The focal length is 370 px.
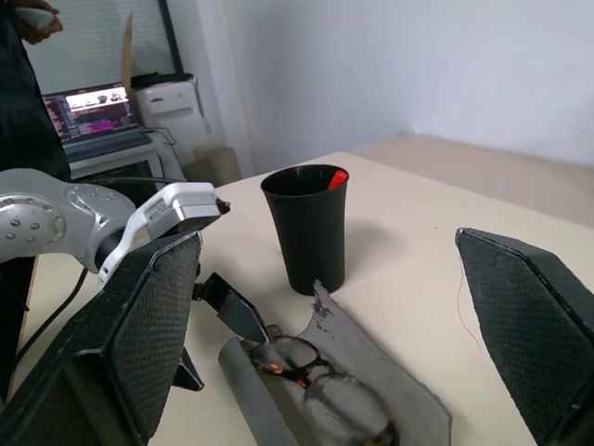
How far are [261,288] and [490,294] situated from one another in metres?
0.317

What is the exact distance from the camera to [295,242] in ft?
1.097

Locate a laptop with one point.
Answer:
[94, 113]

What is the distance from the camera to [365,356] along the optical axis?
27.5cm

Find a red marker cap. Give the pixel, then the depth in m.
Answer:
(337, 177), 0.331 m

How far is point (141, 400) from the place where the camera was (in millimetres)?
65

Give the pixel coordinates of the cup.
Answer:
(310, 228)

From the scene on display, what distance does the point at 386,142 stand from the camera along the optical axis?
0.805 meters

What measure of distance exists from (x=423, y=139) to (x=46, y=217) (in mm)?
722

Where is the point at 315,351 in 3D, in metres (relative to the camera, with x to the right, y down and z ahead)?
(0.016, 0.099, 0.282)

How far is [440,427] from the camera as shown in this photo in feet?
0.709

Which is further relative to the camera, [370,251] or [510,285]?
[370,251]

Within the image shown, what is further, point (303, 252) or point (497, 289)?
point (303, 252)

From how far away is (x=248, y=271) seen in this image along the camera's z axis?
1.366 feet

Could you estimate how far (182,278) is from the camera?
8.6cm

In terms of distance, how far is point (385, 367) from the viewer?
0.857 feet

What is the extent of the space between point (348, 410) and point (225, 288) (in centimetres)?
12.6

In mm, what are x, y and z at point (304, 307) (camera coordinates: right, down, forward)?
(11, 80, 350)

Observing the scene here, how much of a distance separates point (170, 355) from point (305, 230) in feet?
0.824

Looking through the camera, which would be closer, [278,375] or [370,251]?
[278,375]
